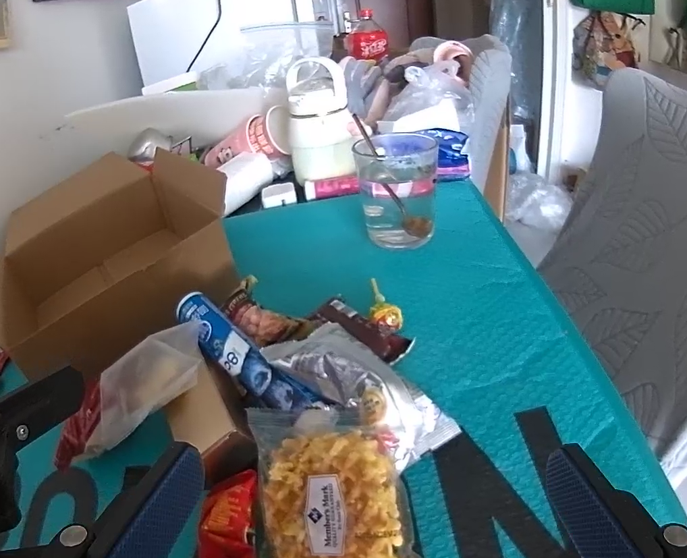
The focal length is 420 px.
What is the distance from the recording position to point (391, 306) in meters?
0.329

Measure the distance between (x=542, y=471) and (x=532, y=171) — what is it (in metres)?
2.079

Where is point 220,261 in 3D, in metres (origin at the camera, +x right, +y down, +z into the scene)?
(-0.117, -0.018, 0.385)

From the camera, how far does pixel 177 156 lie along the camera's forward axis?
17.51 inches

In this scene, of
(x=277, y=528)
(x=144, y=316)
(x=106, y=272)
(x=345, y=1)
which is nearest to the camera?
(x=277, y=528)

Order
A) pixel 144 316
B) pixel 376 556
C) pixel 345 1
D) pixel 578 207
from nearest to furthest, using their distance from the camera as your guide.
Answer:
pixel 376 556, pixel 144 316, pixel 578 207, pixel 345 1

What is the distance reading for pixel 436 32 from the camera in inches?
130.01

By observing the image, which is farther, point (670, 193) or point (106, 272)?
point (106, 272)

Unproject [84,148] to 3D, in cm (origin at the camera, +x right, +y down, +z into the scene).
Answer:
(-63.2, -33.2, 83.9)

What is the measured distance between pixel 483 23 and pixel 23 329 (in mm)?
3186

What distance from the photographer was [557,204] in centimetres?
171.8

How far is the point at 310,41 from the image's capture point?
2.142 ft

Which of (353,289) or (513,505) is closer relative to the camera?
(513,505)

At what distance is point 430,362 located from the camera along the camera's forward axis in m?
0.306

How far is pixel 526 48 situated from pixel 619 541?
225.7cm

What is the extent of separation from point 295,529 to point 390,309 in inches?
7.39

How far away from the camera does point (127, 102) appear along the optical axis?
0.564 meters

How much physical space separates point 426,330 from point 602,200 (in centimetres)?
37.3

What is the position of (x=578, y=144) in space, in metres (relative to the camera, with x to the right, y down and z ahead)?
(1.196, -0.737, 1.833)

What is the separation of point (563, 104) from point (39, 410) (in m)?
2.185

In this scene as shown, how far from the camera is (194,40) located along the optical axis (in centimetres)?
94.8

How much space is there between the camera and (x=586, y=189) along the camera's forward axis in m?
0.535
